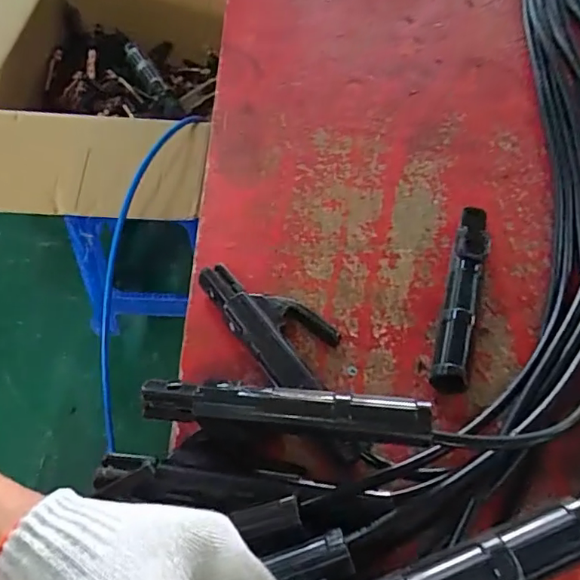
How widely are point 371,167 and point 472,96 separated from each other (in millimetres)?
183

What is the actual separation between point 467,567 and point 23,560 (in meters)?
0.195

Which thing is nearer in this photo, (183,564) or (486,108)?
(183,564)

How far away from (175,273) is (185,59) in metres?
0.618

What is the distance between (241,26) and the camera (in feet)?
2.273

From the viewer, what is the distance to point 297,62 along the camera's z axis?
67.0 centimetres

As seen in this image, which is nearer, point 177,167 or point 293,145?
point 293,145

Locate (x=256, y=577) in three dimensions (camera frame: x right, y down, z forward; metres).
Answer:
(-0.016, 0.132, 0.242)

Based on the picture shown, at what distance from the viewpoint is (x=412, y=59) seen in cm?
66.8

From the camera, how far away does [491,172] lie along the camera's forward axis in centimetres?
55.0

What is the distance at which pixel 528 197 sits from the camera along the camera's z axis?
1.760 feet

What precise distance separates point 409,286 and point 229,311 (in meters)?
0.164

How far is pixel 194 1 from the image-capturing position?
955 millimetres

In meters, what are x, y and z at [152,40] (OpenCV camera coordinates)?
(-0.281, -0.510, 1.072)

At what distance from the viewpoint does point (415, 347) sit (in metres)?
0.432

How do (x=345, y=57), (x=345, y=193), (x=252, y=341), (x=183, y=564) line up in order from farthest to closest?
(x=345, y=57)
(x=345, y=193)
(x=252, y=341)
(x=183, y=564)

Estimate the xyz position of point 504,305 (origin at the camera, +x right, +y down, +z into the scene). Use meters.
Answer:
(0.187, 0.013, 0.457)

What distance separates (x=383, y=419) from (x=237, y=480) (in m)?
0.104

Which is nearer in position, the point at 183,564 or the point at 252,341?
the point at 183,564

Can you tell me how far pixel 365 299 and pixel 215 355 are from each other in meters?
0.138

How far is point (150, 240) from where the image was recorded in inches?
57.21

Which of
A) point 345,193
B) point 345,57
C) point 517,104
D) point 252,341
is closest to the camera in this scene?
point 252,341

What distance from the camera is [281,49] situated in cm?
67.6
